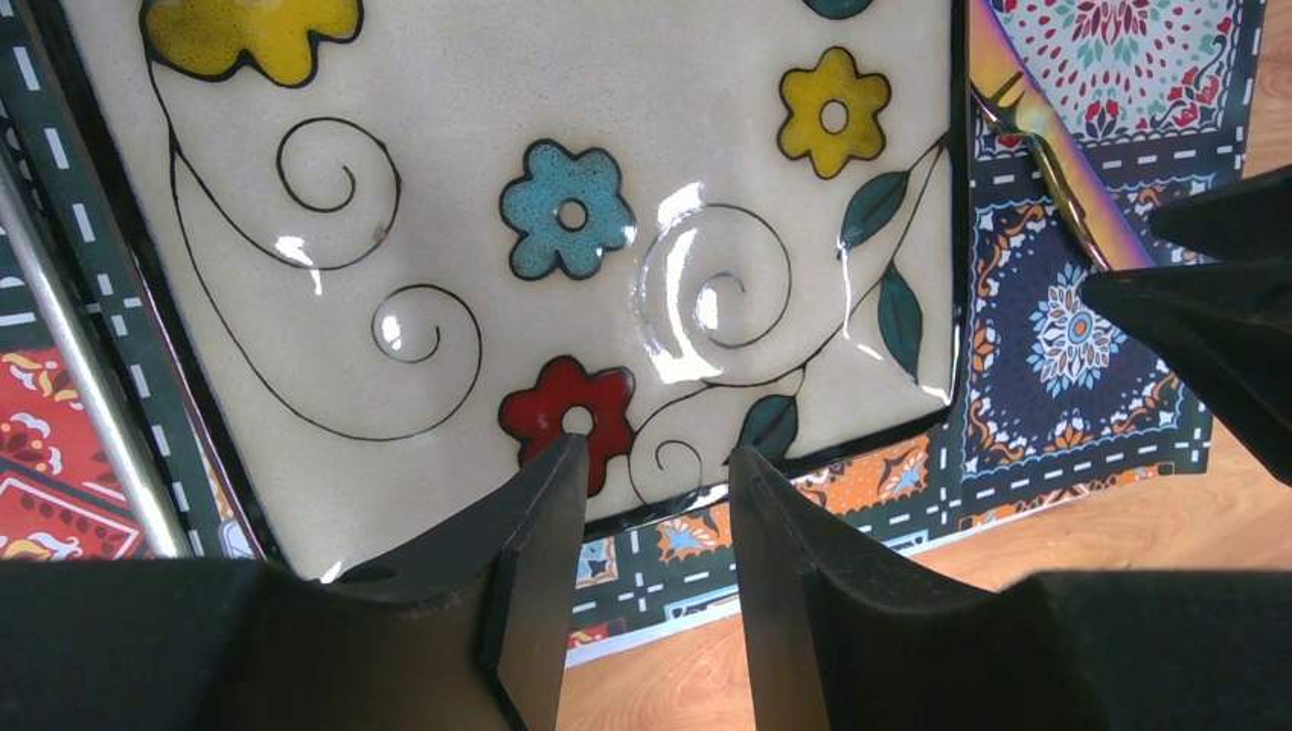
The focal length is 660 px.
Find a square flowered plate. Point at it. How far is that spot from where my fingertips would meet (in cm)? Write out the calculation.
Where the fingertips would meet: at (654, 453), depth ≈ 14.9 cm
Square flowered plate: at (530, 221), depth ≈ 17.0 cm
Forward = object depth - fingertip depth = 17.0 - 14.9 = 2.1 cm
Right of the fingertips ≈ -3.2 cm
Down from the fingertips ≈ -5.7 cm
Distance = sqrt(forward^2 + right^2 + down^2) = sqrt(2.1^2 + (-3.2)^2 + (-5.7)^2) = 6.9 cm
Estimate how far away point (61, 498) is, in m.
0.162
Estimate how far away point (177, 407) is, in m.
0.164
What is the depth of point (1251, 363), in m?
0.159
